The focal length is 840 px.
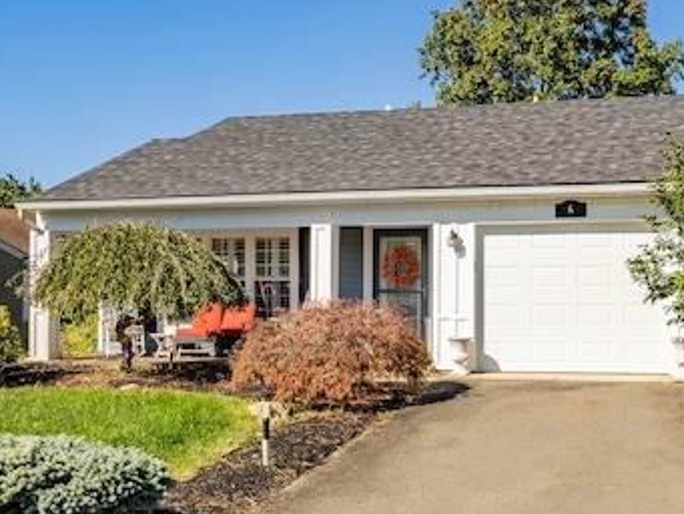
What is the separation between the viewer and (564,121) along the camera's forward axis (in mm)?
15783

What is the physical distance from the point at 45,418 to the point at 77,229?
5.99 metres

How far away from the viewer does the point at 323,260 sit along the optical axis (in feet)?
45.4

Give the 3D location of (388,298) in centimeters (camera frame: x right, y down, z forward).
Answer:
(81, 71, 1462)

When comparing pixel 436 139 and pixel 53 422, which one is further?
pixel 436 139

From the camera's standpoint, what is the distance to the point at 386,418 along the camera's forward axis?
973 cm

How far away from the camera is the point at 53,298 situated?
12.5m

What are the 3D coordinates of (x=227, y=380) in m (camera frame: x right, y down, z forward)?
(-1.71, 1.86, 12.88)

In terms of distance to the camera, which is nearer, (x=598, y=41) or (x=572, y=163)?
(x=572, y=163)

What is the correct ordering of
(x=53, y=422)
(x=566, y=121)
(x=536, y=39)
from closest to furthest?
(x=53, y=422) < (x=566, y=121) < (x=536, y=39)

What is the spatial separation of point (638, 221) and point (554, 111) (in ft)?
15.7

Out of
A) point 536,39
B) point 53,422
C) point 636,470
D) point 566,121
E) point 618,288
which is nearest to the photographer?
point 636,470

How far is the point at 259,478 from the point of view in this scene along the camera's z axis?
7.43 metres

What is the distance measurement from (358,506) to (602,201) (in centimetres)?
749

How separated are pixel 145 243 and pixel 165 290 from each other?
0.89 metres

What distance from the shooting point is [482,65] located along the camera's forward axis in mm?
31290

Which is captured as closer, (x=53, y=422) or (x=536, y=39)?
(x=53, y=422)

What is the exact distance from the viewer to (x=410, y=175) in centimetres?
1380

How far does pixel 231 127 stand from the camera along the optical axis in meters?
18.6

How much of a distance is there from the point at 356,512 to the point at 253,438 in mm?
2657

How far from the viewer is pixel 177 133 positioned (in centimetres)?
1914

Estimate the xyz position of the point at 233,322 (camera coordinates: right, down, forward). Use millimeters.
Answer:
(-1983, 1202, 15744)

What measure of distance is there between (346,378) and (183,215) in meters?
6.04
